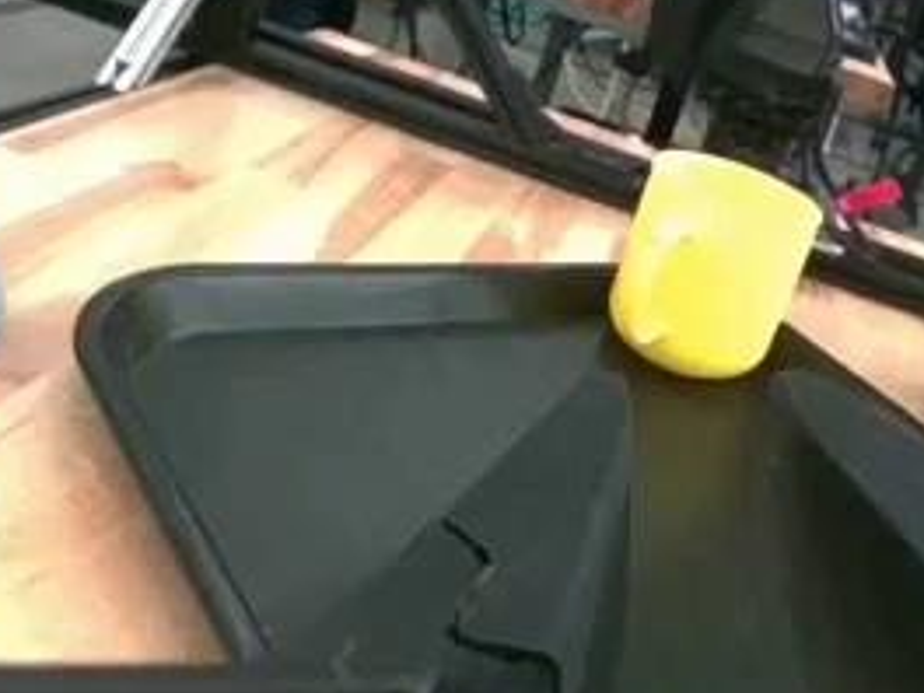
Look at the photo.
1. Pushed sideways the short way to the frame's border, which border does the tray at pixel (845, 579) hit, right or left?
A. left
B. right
B
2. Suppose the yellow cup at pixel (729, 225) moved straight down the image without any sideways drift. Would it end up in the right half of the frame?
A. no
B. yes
B
